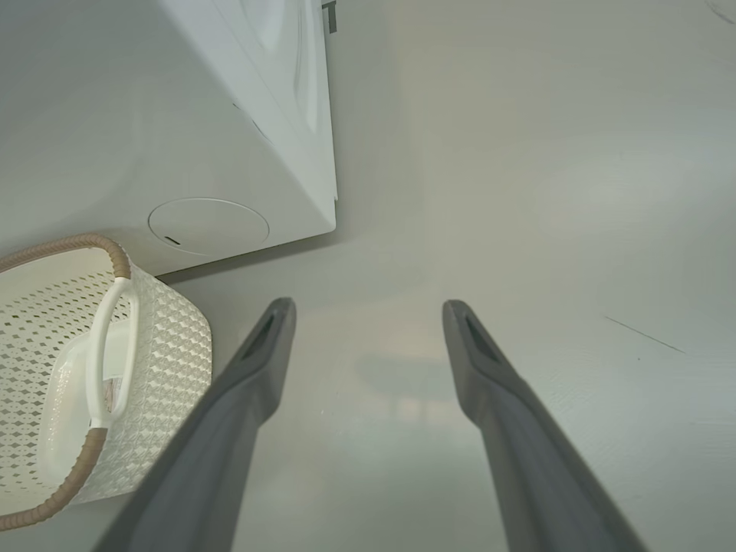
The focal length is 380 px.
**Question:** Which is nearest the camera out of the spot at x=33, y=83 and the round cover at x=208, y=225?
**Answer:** the spot at x=33, y=83

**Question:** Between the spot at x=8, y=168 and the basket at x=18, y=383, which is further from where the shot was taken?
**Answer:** the basket at x=18, y=383

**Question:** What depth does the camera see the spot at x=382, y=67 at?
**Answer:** approximately 55.9 centimeters

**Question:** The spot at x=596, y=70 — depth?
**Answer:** approximately 45.6 centimeters

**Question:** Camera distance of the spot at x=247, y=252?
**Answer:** approximately 43.3 centimeters

